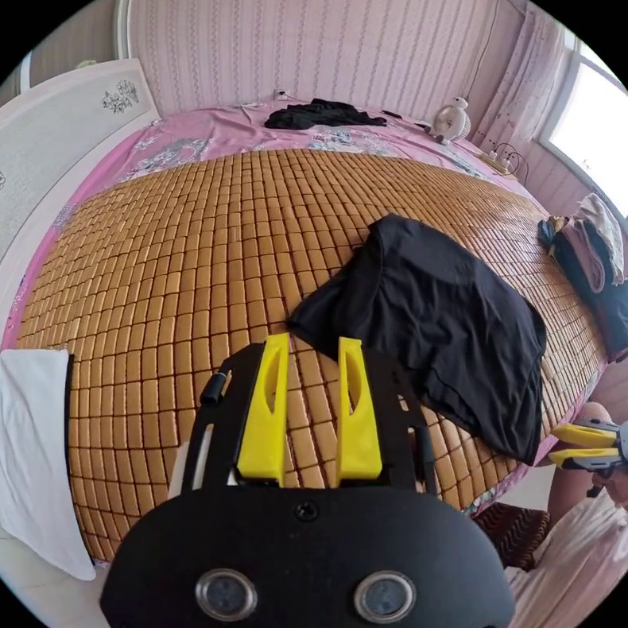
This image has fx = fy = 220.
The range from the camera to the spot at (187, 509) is 4 cm.
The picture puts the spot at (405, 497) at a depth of 4 cm.
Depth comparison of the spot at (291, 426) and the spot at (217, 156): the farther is the spot at (217, 156).
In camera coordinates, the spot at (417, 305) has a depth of 31 cm.
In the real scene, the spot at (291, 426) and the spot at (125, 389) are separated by 23 cm, point to point.
